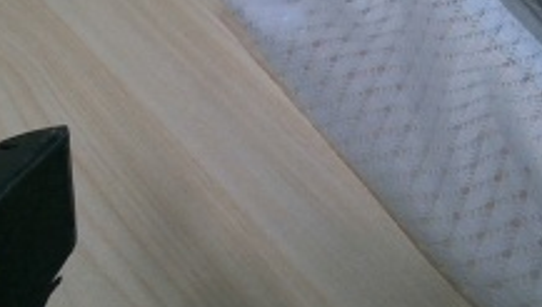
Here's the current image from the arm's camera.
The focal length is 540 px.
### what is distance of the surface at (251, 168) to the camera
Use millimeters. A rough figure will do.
137 millimeters.

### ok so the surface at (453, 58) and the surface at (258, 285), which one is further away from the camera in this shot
The surface at (453, 58).

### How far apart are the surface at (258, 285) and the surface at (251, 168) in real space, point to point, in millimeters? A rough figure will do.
29 millimeters.

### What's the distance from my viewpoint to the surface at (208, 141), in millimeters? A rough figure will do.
140 millimeters.

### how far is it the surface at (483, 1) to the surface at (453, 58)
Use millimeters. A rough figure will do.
20 millimeters.

